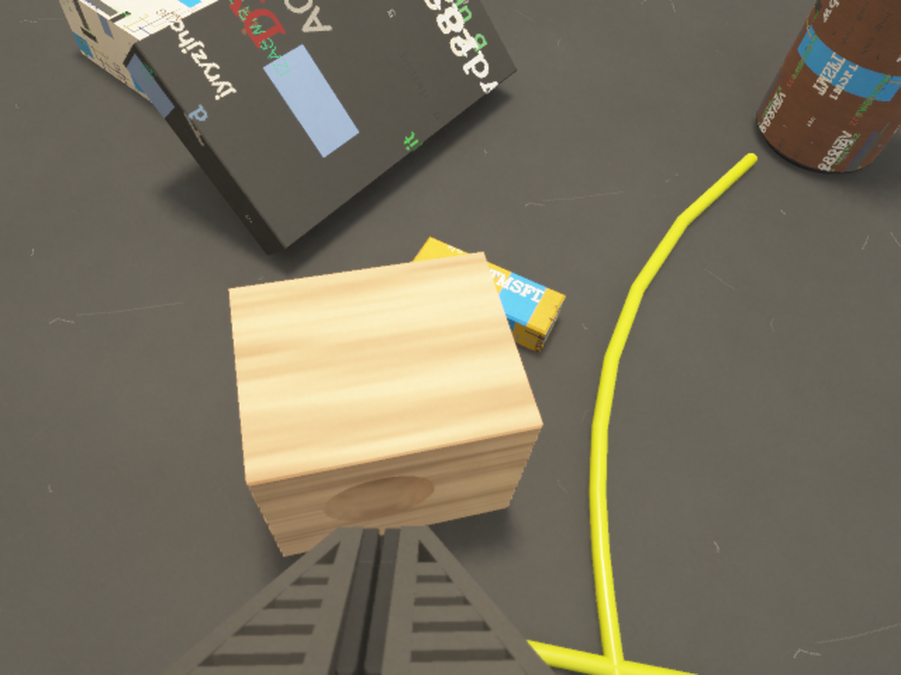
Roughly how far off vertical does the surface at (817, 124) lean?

0 degrees

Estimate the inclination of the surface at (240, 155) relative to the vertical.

47 degrees

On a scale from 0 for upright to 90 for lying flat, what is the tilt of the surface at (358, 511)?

66 degrees

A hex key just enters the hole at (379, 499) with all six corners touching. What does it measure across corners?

28 millimeters

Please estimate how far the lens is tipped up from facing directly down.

33 degrees

